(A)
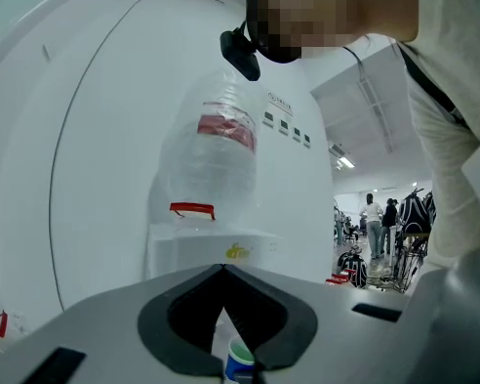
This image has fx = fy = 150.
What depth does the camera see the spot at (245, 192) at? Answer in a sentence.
Its depth is about 0.381 m.
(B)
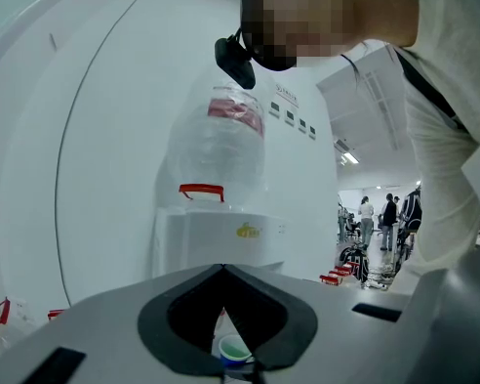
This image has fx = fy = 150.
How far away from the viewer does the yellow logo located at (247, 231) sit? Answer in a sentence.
It's about 0.274 m away.
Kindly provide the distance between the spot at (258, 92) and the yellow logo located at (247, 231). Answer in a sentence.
It's about 0.408 m.
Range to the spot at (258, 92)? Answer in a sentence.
That's 0.404 m.
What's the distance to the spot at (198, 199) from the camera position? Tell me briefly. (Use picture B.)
Close to 0.348 m.
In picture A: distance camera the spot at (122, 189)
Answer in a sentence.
That's 0.389 m.
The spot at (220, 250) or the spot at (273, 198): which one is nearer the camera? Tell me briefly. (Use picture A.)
The spot at (220, 250), it seems.
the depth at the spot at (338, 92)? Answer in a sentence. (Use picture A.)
I'd say 1.287 m.
